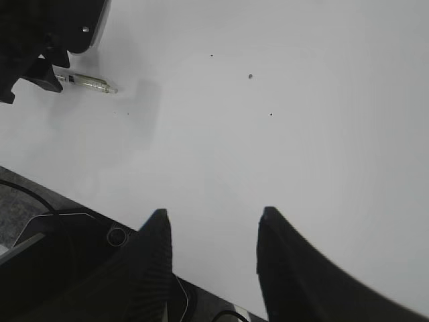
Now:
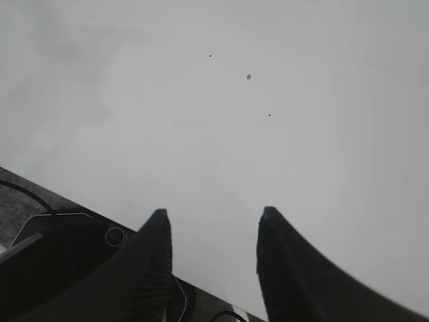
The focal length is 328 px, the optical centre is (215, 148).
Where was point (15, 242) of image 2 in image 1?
[17, 242]
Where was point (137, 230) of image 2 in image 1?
[137, 229]
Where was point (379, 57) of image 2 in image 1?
[380, 57]
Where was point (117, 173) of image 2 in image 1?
[118, 173]
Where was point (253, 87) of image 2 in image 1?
[254, 87]
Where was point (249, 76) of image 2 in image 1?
[250, 75]
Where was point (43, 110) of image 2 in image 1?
[45, 111]
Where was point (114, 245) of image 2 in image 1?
[116, 245]
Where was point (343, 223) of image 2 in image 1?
[344, 223]
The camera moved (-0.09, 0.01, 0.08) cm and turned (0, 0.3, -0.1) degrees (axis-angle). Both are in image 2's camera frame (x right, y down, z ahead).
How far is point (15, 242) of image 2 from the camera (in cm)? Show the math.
In image 1: (17, 242)
Lens distortion: small
With the camera's turn undone = (17, 242) rotated by (0, -0.3, 0.1) degrees = (14, 242)
Parallax in x = 14 - 15 = -1 px, too small to triangulate
Depth ≈ 104.0 cm
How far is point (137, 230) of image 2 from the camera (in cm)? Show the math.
In image 1: (137, 229)
Lens distortion: small
With the camera's turn undone = (137, 229) rotated by (0, -0.3, 0.1) degrees = (135, 229)
Parallax in x = 135 - 137 = -2 px, too small to triangulate
Depth ≈ 38.4 cm
